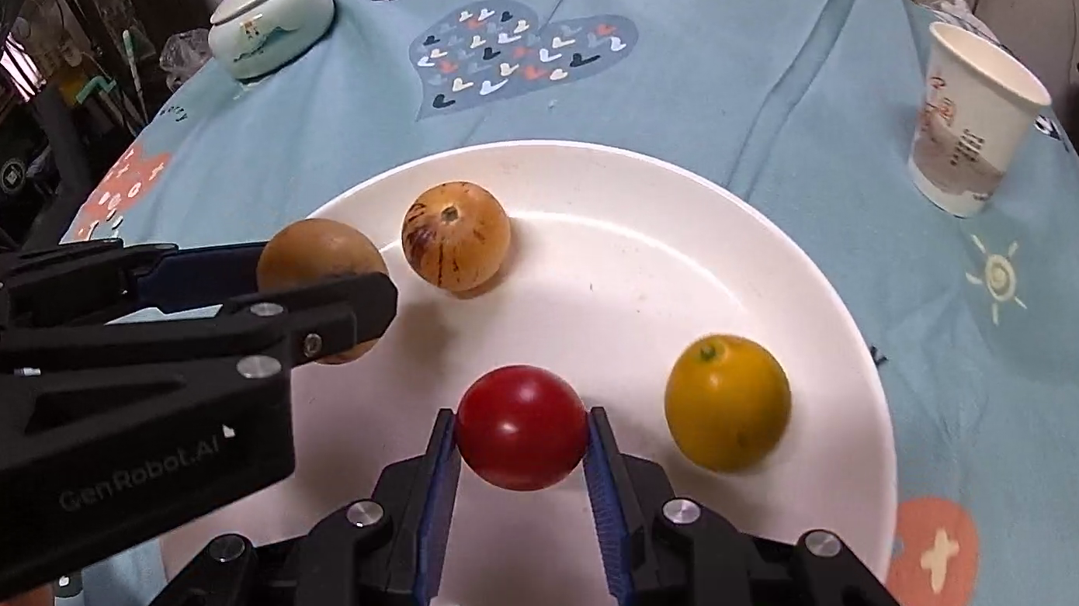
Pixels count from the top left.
How broad is the red tomato? ~3.1 centimeters
Not the pixel distance, the real one: how far is the tan fruit at pixel 308,252 from the red tomato at pixel 520,417? ~7.5 centimeters
